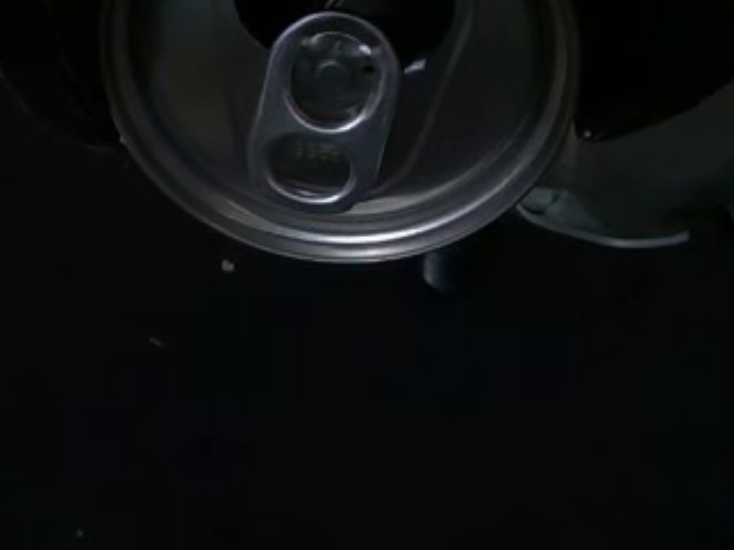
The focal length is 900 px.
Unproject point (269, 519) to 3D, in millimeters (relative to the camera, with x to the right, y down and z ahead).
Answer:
(-66, 164, 608)

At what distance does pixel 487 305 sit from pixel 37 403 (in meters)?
0.31

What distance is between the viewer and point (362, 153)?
0.275 ft

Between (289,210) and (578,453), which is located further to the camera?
(578,453)

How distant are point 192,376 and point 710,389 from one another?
13.86 inches

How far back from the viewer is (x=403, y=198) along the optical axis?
0.10 metres

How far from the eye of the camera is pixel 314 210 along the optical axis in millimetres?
93

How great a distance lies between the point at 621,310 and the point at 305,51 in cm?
58.4

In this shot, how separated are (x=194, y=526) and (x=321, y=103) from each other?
1.851 ft

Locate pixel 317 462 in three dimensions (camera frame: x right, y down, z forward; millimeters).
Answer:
(-34, 126, 612)

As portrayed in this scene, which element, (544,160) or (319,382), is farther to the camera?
(319,382)

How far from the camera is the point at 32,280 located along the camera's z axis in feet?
1.96

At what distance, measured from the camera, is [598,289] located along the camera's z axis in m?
0.63

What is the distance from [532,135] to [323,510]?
0.55 meters

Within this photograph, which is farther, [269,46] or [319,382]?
[319,382]

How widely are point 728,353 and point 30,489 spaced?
483 mm

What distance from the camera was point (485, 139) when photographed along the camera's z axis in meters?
0.09

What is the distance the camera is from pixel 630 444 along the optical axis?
634 millimetres

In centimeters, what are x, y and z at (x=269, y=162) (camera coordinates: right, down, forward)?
(-0.9, -1.1, 8.6)

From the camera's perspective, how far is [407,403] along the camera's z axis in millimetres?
617

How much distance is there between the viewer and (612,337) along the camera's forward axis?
0.63 meters
